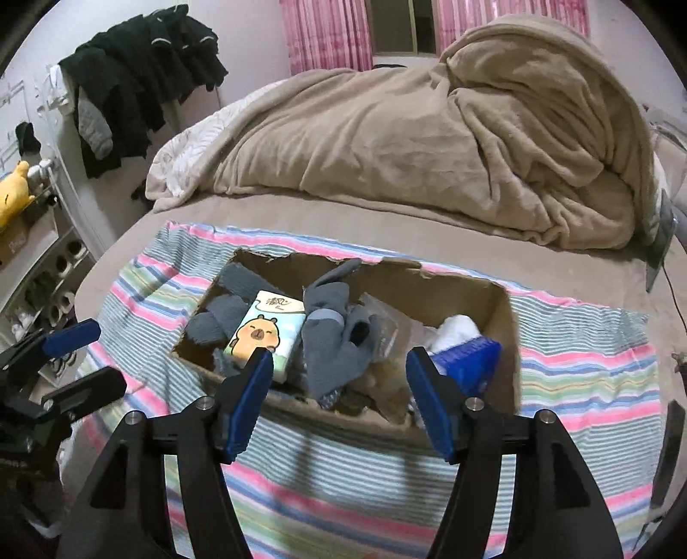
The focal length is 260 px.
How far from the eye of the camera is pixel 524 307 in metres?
0.242

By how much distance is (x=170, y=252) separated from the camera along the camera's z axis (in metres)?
0.357

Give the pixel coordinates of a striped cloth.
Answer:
[579, 357]

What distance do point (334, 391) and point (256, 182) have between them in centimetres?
49.0

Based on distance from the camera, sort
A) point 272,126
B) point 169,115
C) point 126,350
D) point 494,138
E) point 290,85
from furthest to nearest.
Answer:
point 169,115 > point 290,85 > point 272,126 > point 494,138 > point 126,350

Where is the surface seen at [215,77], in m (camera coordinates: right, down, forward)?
(-0.800, -1.323, 1.184)

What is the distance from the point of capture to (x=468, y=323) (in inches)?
7.57

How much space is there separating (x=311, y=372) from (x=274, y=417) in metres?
0.077

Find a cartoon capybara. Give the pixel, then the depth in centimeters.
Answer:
(262, 331), 18.0 centimeters

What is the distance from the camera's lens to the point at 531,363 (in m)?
0.195

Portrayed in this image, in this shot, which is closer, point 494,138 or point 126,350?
point 126,350

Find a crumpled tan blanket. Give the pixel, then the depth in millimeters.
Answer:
[429, 137], 351 millimeters

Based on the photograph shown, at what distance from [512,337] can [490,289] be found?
4.9 cm

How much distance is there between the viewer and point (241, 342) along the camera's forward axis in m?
0.173

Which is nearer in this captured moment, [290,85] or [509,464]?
[509,464]

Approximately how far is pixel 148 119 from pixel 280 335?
1.698 metres

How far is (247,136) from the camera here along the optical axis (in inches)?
19.76

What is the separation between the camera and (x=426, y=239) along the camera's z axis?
37.6 cm

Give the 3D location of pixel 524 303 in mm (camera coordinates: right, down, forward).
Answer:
(207, 23, 244)

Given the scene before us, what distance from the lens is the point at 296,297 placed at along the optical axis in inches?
10.34

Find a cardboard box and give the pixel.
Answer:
(507, 344)
